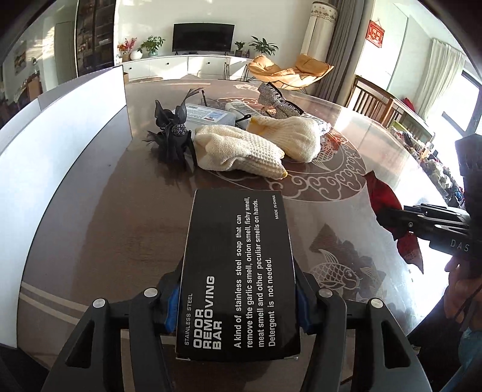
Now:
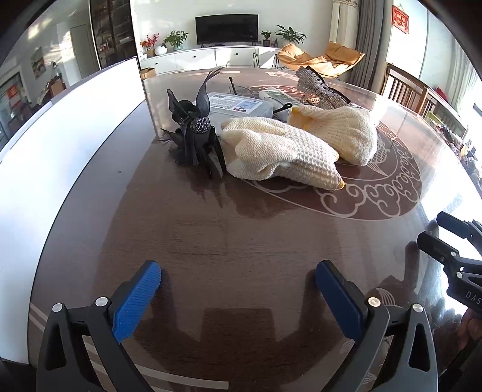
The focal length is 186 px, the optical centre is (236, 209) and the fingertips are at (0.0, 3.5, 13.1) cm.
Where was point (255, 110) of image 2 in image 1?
[221, 119]
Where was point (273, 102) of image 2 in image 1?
[236, 113]
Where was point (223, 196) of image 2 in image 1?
[192, 186]
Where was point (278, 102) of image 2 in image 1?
[240, 113]
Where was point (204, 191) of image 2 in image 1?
[177, 182]
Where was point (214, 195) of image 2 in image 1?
[185, 185]
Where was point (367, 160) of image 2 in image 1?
[311, 158]
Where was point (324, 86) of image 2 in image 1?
[281, 99]
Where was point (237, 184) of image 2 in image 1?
[204, 175]
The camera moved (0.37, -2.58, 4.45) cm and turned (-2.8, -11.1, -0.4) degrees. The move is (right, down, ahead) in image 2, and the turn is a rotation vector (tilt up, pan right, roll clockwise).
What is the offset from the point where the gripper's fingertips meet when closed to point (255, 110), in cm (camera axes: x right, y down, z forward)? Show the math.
In image 1: (221, 119)
Lens distortion: too large to triangulate
Depth by eye ~ 16.8 cm
Right of the camera ~ 2.0 cm
Down from the camera ~ -10.0 cm
Offset = (right, down, depth) - fingertips = (2.0, -10.0, 16.8) - (0.0, 3.5, 13.1) = (2.0, -13.5, 3.7) cm
Between the fingers? no
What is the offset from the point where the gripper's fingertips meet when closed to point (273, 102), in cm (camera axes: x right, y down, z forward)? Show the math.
In image 1: (236, 113)
Lens distortion: too large to triangulate
Depth by eye ~ 21.9 cm
Right of the camera ~ 5.1 cm
Down from the camera ~ -14.5 cm
Offset = (right, down, depth) - fingertips = (5.1, -14.5, 21.9) - (0.0, 3.5, 13.1) = (5.1, -18.0, 8.8) cm
Between the fingers? no
